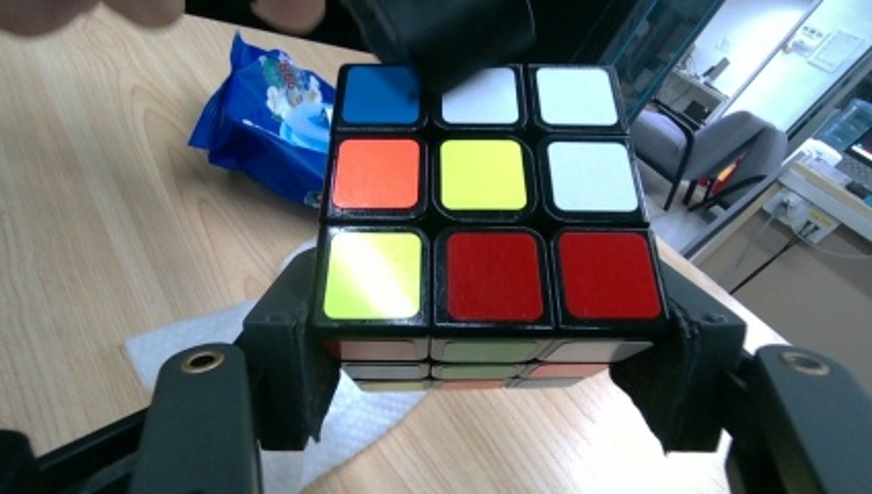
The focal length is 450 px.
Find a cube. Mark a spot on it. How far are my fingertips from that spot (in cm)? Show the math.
Where the fingertips would meet: pixel (470, 272), depth ≈ 11.2 cm
Cube: pixel (484, 175), depth ≈ 8.0 cm
Forward = object depth − fingertip depth = 8.0 − 11.2 = -3.2 cm
Right of the fingertips ≈ 0.0 cm
Down from the fingertips ≈ -1.9 cm
Distance = √(forward² + right² + down²) = √((-3.2)² + 0.0² + (-1.9)²) = 3.7 cm
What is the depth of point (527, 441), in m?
0.211
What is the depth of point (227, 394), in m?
0.057
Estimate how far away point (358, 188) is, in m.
0.079
